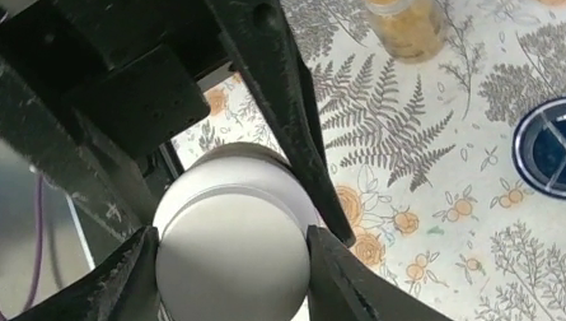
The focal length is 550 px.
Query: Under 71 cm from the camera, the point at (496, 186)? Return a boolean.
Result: true
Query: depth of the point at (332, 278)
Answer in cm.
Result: 10.8 cm
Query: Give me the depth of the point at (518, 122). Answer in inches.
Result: 16.2 in
